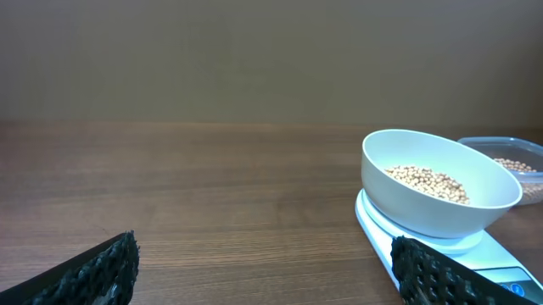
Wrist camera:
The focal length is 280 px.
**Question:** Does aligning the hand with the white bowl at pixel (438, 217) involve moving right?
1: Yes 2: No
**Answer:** 1

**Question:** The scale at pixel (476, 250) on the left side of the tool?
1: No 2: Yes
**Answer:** 1

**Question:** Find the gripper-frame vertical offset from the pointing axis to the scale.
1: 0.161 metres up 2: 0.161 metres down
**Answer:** 2

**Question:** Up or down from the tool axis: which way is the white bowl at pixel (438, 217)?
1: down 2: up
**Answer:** 1

